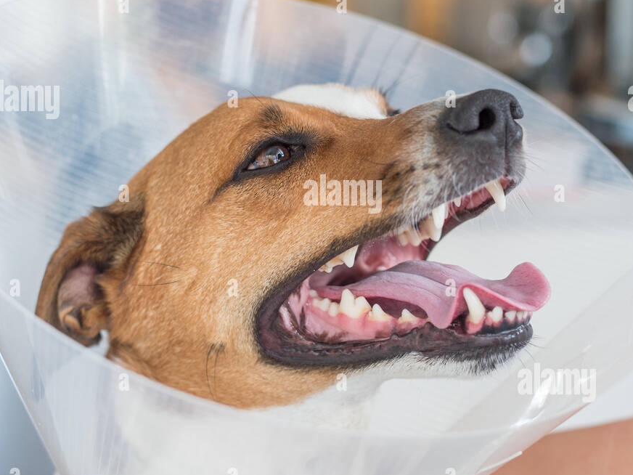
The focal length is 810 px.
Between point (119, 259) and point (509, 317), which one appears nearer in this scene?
point (509, 317)

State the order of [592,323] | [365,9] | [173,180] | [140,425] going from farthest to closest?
[365,9], [173,180], [592,323], [140,425]

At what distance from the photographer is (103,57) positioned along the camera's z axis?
1.68 feet

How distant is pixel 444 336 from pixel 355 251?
0.07 metres

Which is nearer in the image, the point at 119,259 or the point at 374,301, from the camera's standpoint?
the point at 374,301

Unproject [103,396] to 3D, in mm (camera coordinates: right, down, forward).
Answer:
(-92, 69, 356)

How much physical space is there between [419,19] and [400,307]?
10.5 ft

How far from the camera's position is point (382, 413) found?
46 centimetres

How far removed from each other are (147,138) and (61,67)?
72 mm

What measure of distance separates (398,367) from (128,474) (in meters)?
0.14

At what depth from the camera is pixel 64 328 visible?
18.4 inches

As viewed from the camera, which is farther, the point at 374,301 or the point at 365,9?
the point at 365,9

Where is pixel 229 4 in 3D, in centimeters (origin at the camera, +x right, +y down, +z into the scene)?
(-6, -15, 53)

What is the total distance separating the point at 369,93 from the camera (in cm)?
55

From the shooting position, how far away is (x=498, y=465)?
1.33 feet

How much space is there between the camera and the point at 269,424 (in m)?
0.33

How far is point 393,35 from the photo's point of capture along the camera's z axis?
21.8 inches

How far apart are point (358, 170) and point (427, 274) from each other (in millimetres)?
77

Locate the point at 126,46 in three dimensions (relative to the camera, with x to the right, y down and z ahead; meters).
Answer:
(-0.12, -0.12, 0.52)

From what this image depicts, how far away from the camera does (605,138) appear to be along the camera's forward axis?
6.49 feet

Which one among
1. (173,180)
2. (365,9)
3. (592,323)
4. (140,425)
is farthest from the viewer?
(365,9)

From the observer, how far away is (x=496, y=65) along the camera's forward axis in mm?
3240

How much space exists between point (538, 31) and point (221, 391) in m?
2.89
